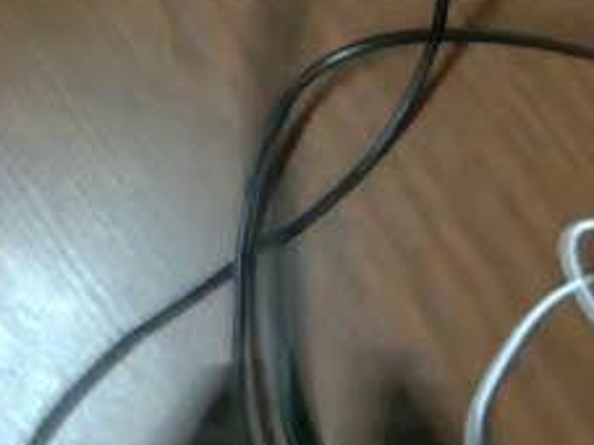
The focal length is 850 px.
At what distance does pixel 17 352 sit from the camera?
334 mm

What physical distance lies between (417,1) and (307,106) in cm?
5.5

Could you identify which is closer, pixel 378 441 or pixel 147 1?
pixel 378 441

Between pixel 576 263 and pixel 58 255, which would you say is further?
pixel 58 255

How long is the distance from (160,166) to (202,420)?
0.314 feet

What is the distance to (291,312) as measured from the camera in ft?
1.04

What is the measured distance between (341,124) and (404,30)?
0.135ft

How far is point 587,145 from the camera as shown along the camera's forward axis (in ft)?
0.97

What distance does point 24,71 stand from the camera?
1.072 ft

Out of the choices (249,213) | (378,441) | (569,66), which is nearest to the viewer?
(378,441)

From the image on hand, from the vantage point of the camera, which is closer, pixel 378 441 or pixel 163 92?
pixel 378 441

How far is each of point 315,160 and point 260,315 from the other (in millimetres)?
60

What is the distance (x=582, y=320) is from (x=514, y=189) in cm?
5.1

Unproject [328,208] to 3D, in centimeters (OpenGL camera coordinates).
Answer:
(1.1, 0.6, -31.2)

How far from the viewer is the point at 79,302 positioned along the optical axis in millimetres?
329

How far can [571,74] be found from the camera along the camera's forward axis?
0.29 metres

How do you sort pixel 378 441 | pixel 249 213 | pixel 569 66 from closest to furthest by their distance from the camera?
pixel 378 441 → pixel 569 66 → pixel 249 213

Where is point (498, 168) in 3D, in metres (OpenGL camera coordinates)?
(0.071, 0.019, -0.301)

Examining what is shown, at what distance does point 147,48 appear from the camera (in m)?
0.32

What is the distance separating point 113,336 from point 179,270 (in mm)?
36

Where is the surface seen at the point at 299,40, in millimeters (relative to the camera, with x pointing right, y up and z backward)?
(1, 67, -309)

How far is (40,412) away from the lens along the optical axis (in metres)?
0.33

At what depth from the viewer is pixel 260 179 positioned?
0.32 m
